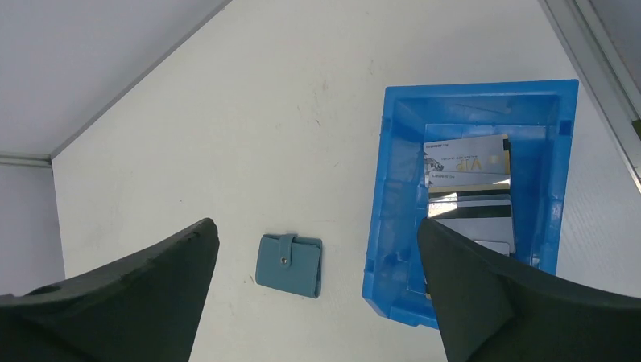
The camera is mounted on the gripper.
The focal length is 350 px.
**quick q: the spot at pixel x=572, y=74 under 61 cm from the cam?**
Yes

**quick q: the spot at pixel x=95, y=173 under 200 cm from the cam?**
Yes

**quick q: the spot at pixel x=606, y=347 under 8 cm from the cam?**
Yes

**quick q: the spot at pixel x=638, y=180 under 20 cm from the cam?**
No

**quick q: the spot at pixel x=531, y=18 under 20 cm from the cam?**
No

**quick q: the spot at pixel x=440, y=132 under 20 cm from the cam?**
No

